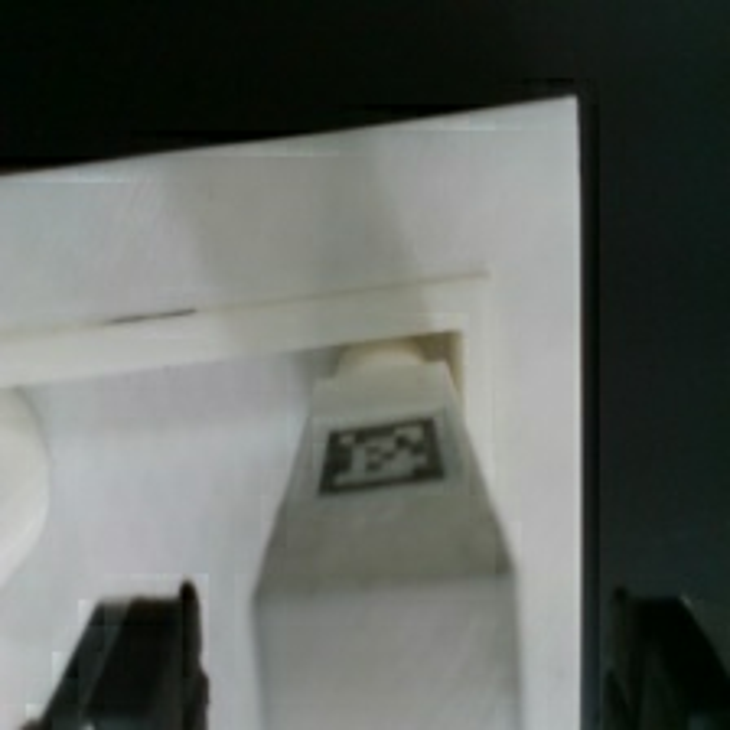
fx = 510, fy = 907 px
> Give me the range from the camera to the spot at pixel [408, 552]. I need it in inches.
around 2.5 inches
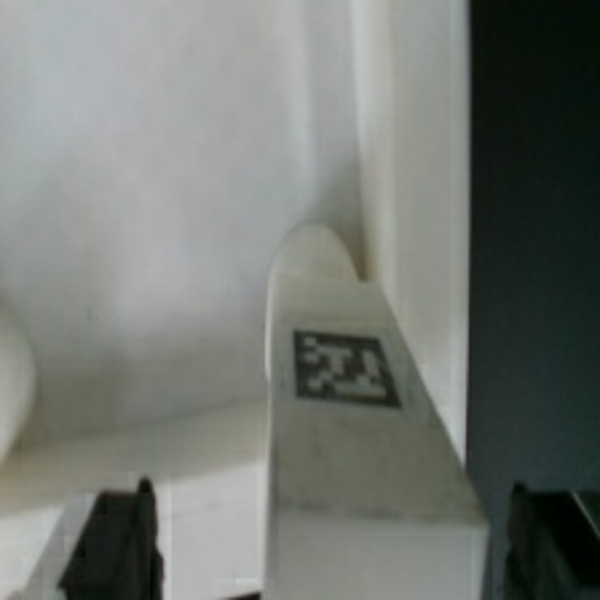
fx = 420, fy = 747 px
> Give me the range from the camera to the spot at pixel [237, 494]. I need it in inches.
around 5.2 inches
